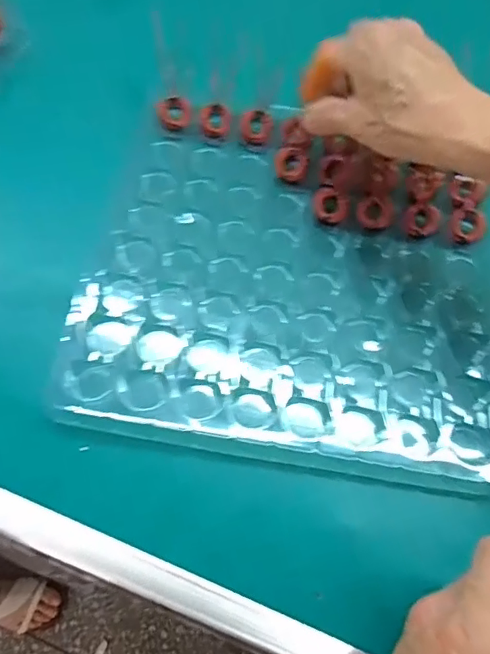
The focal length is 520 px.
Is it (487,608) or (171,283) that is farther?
(171,283)

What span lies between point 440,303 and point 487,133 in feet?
0.391

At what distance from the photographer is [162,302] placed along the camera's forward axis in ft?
1.166

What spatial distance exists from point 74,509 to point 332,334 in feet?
0.644

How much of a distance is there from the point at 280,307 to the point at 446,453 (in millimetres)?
143

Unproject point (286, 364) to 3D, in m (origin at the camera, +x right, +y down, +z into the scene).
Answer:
(0.027, 0.024, 0.337)

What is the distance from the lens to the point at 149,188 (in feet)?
1.337

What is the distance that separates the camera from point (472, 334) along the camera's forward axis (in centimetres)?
35.1

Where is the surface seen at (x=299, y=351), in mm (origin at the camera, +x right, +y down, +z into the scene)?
(36, 16, 343)

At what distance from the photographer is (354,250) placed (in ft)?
1.265

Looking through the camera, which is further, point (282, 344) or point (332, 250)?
point (332, 250)

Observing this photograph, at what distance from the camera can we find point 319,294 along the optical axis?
37.0 centimetres

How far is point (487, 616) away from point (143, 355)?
0.755ft

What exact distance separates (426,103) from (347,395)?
17.7cm

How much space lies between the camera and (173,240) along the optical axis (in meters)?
0.384

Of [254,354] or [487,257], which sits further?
[487,257]

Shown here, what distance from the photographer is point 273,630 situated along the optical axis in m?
0.277

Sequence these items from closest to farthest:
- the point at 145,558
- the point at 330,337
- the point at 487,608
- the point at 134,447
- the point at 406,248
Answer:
1. the point at 487,608
2. the point at 145,558
3. the point at 134,447
4. the point at 330,337
5. the point at 406,248

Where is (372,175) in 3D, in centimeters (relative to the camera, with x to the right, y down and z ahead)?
(9.7, -11.5, 40.3)

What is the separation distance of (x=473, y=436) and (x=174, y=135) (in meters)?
0.318

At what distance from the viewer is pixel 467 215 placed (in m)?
0.391

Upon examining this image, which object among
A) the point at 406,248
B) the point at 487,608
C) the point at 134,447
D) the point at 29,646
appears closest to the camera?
the point at 487,608

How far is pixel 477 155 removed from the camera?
0.942 feet
